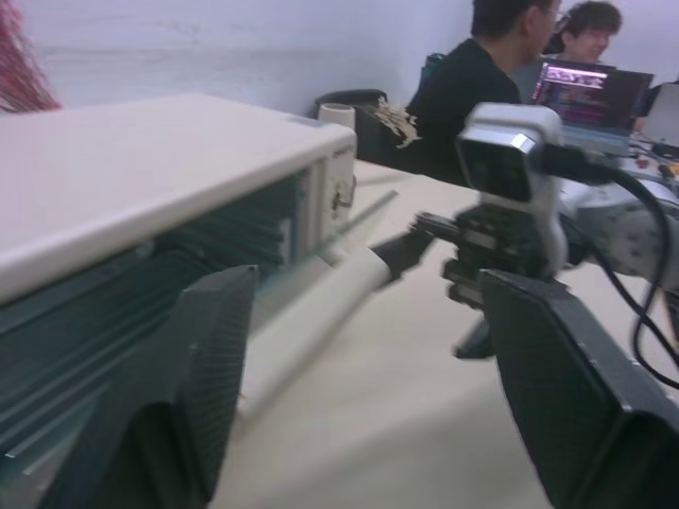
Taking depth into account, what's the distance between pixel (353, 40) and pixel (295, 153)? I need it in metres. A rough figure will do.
My estimate is 0.93 metres.
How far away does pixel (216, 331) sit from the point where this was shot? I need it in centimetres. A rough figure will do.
Roughly 7 centimetres from the viewpoint.
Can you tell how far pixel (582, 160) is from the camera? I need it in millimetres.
197 millimetres.
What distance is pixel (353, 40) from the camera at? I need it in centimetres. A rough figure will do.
Around 108 centimetres.
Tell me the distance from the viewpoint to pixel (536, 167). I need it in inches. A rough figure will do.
Approximately 8 inches.
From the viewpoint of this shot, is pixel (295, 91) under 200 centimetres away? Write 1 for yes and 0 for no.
1
